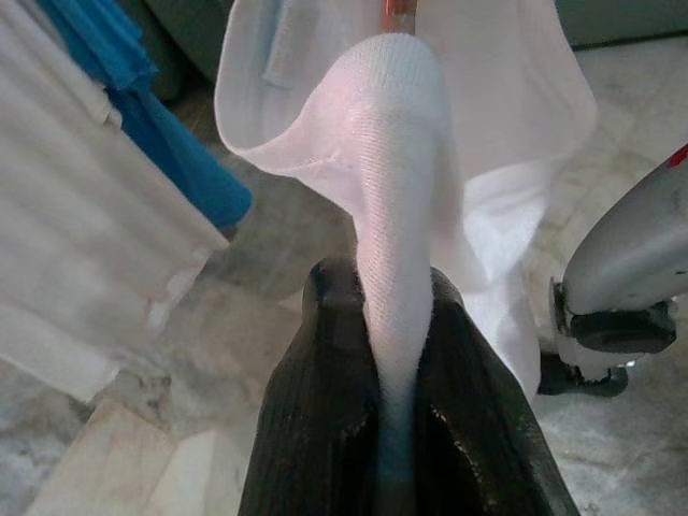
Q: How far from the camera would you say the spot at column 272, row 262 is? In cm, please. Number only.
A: 91.8
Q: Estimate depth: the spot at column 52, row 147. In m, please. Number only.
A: 0.576
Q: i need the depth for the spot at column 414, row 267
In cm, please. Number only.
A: 6.4
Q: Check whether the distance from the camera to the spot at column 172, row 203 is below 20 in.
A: No
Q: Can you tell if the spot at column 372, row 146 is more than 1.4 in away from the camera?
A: Yes
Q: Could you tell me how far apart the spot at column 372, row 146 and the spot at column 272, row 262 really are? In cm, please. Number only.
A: 86.7
